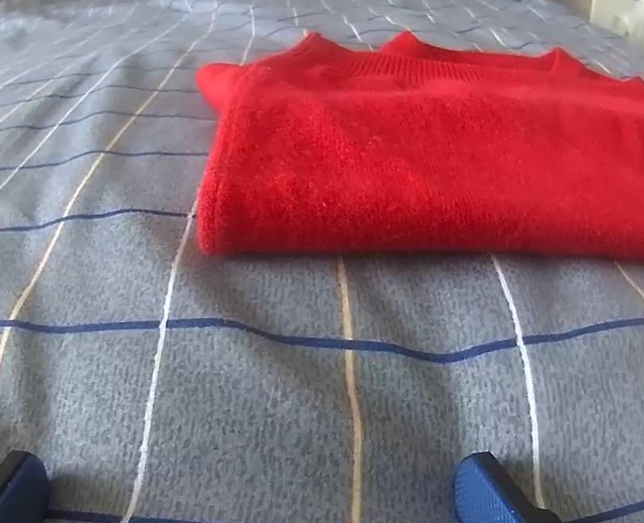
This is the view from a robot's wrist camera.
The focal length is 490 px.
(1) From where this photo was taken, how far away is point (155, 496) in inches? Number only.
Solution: 3.1
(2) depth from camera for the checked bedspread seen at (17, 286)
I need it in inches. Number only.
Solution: 5.0
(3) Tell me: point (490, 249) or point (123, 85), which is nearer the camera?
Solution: point (490, 249)
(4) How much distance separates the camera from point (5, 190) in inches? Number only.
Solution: 7.0
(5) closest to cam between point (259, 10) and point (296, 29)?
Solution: point (296, 29)
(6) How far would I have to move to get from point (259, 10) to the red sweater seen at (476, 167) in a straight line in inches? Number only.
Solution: 17.9
